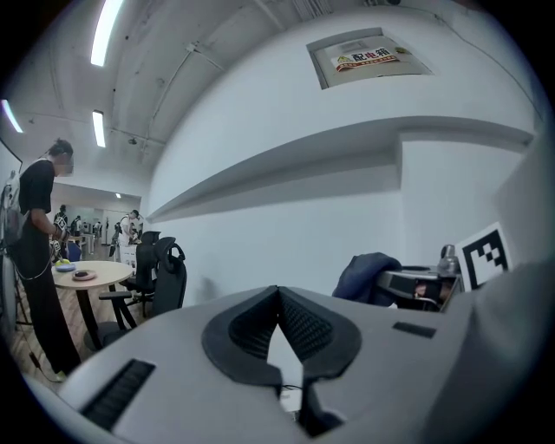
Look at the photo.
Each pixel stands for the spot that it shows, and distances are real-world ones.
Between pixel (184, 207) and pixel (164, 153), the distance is 199 cm.
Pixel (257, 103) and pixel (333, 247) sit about 73 cm from each other.
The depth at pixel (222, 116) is 69 cm.
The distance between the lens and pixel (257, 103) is 50 cm.
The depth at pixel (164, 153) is 202 cm.
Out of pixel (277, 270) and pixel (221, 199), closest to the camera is pixel (277, 270).
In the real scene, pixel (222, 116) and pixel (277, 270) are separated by 98 cm, point to point.
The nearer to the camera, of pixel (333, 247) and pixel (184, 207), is pixel (333, 247).
